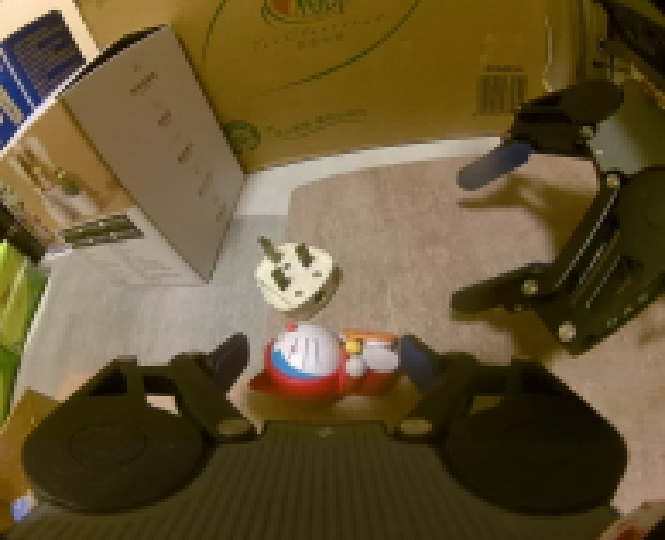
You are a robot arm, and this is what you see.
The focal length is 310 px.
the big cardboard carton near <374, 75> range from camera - 22 cm.
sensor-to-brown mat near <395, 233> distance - 22 cm.
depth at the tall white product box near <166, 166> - 19 cm.
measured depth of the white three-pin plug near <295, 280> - 19 cm.
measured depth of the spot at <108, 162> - 14 cm.
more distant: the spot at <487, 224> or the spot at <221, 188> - The spot at <221, 188>.
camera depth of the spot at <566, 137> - 12 cm.
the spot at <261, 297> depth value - 22 cm.
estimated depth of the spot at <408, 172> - 26 cm.
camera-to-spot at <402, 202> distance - 24 cm.
